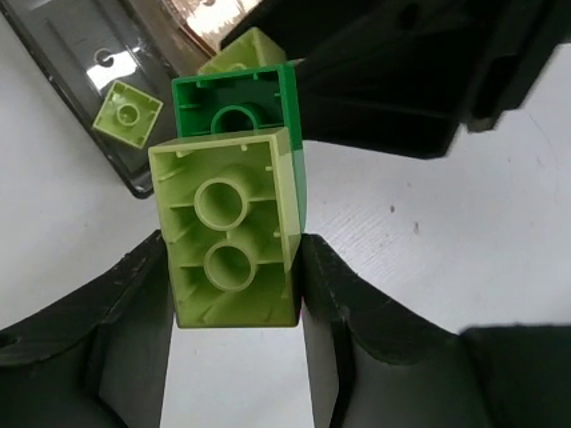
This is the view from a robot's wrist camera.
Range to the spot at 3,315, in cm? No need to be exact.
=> 31
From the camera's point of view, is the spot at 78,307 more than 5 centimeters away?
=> Yes.
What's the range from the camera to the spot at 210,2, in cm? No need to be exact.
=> 34
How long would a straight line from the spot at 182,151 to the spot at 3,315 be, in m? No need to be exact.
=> 0.24
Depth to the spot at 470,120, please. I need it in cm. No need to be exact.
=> 18
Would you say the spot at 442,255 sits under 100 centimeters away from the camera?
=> Yes.
